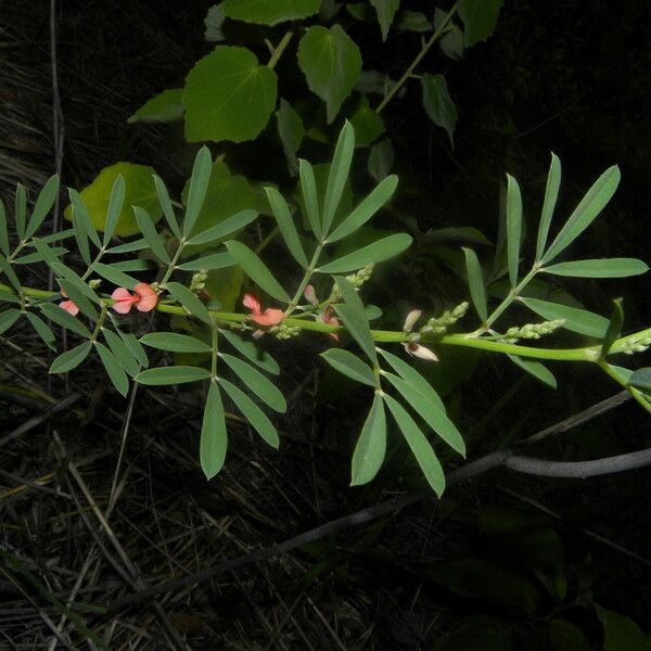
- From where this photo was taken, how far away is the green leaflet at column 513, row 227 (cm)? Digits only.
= 20.1
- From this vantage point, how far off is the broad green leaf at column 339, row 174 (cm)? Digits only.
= 20.9
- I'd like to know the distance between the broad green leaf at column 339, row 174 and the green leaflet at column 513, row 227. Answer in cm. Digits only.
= 3.6
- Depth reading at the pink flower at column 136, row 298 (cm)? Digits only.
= 21.2
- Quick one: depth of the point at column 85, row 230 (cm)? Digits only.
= 21.8
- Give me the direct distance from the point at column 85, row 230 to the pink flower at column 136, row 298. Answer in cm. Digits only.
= 2.0
